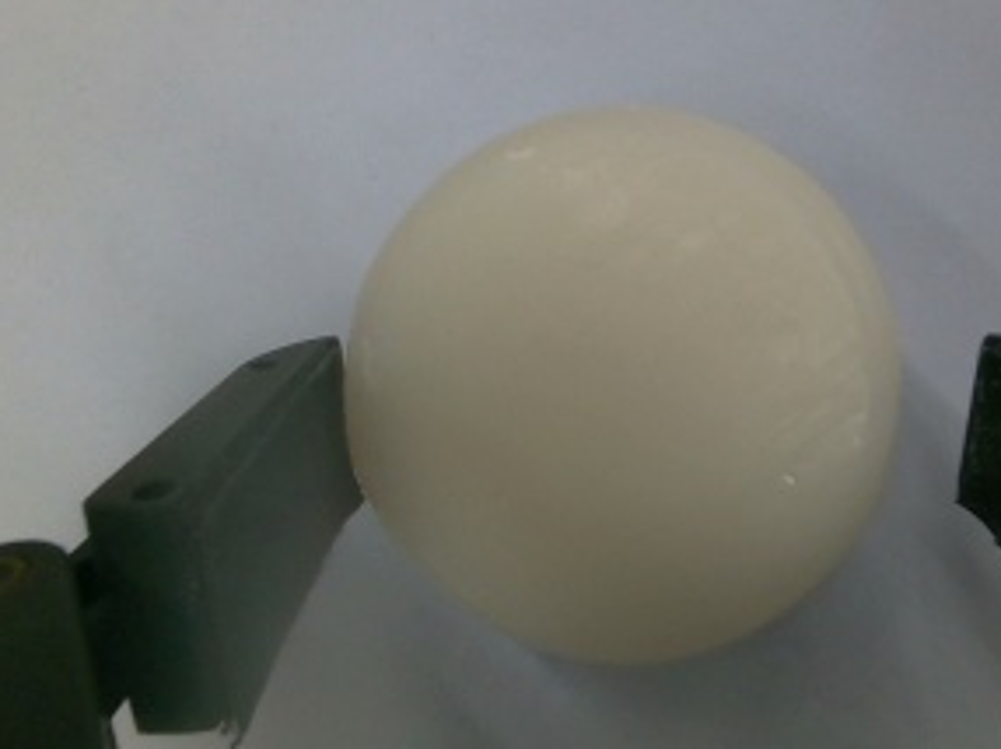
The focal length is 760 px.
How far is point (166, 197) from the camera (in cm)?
13.1
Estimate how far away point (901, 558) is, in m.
0.117
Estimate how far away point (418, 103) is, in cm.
12.7
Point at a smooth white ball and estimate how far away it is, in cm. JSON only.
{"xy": [621, 369], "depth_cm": 8.6}
